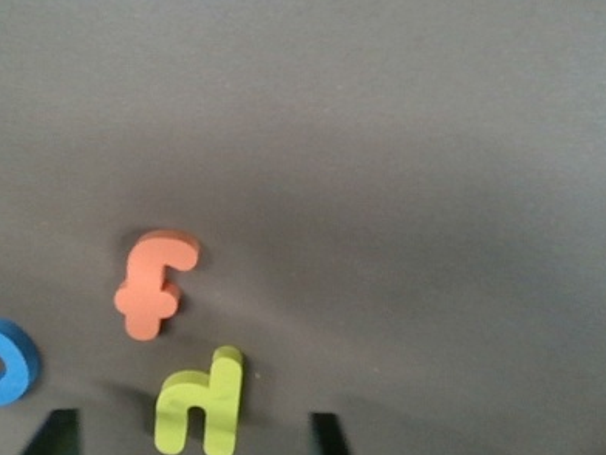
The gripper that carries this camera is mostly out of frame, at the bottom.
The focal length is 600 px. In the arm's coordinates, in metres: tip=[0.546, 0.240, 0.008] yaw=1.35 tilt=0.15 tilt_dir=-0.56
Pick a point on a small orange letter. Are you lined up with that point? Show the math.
Small orange letter: at (146, 299)
Where the gripper would land: (200, 426)
Offset right in the image ~ -0.013 m
Offset up in the image ~ 0.039 m
Image right, in the arm's axes = (cos(yaw), sin(yaw)) = (cos(1.35), sin(1.35)) = (0.219, 0.976)
Image up, in the arm's axes = (-sin(yaw), cos(yaw)) = (-0.976, 0.219)
Move = offset right * image right + offset up * image up = -0.013 * (0.219, 0.976) + 0.039 * (-0.976, 0.219) = (-0.041, -0.004) m
Target = tip + move = (0.546, 0.240) + (-0.041, -0.004) = (0.505, 0.236) m
Length of the move = sqrt((-0.041)**2 + (-0.004)**2) = 0.041 m
Lined up (within 0.02 m)? 0.041 >= 0.02, so no
